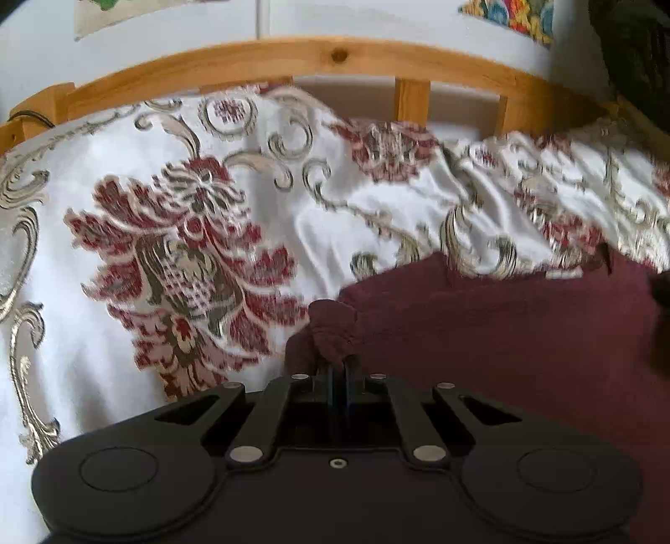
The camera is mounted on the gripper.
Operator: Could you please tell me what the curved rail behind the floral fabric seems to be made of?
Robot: Wood
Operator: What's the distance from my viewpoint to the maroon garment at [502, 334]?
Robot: 18.6 centimeters
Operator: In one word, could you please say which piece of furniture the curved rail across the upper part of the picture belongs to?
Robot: Bed
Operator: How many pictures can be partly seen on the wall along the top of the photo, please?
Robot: Two pictures
